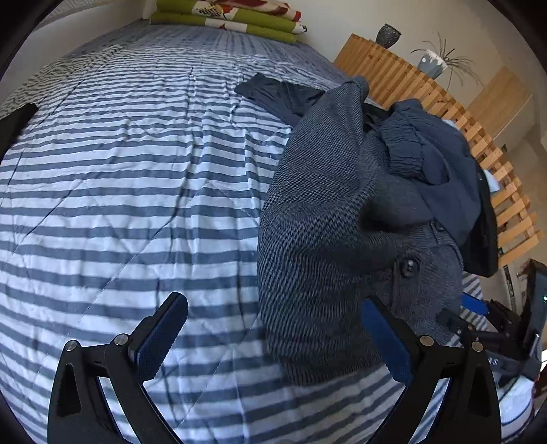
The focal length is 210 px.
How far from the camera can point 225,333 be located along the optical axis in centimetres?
15.0

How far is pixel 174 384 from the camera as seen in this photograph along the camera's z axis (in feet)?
0.380

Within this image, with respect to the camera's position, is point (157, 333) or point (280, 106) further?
point (280, 106)

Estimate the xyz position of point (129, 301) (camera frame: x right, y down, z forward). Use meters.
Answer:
(-0.112, 0.053, 0.132)

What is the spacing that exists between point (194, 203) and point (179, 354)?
0.134 metres

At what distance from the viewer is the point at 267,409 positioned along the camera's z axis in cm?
12.7

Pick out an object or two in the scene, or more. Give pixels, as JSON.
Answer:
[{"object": "potted plant", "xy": [434, 61]}, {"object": "wooden slatted rail", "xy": [444, 113]}, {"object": "vase", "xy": [388, 34]}]

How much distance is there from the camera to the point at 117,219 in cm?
15.5

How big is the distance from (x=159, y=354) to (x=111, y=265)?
4.41 inches

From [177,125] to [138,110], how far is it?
0.267 feet

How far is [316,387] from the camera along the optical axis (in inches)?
5.80

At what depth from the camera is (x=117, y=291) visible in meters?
0.131

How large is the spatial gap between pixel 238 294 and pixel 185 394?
96 mm

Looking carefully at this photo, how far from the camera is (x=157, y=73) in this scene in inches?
11.51

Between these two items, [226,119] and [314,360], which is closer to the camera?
[314,360]

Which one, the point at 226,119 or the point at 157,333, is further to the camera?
the point at 226,119

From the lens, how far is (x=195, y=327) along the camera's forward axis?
144 mm

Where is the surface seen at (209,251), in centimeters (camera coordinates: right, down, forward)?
(-5.4, 1.5, 17.7)
